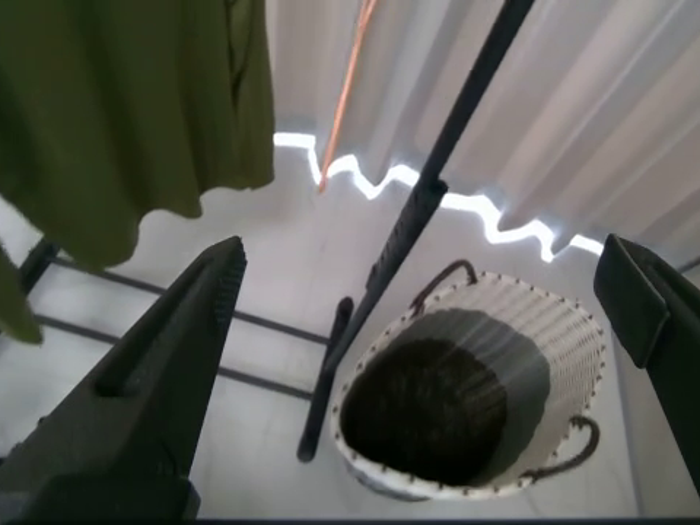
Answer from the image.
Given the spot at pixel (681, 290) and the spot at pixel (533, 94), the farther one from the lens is the spot at pixel (533, 94).
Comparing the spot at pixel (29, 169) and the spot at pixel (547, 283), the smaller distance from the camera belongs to the spot at pixel (29, 169).
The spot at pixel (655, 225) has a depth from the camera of 1270 mm.
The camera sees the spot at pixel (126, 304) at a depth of 1120 mm.
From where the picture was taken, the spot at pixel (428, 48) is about 993 mm away.
